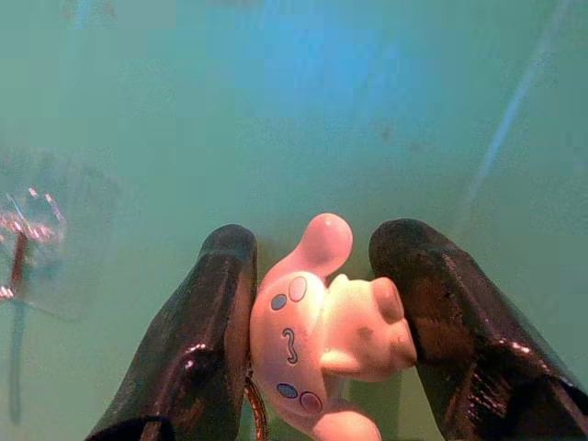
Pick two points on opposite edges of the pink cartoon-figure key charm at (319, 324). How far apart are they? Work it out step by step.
Real size: about 3.6 cm
Opposite edges: (257, 297), (410, 365)
Size in the image = sqrt((410 - 257)^2 + (365 - 297)^2) = 167 px
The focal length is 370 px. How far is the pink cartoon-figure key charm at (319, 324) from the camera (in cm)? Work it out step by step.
Distance = focal length * real size / size in the image = 370 * 3.6 / 167 = 8.0 cm
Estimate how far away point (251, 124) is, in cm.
12.0
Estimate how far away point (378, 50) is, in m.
0.112
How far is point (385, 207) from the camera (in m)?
0.113
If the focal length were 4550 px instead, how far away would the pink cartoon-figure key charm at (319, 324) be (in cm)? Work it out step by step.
Distance = focal length * real size / size in the image = 4550 * 3.6 / 167 = 98.1 cm
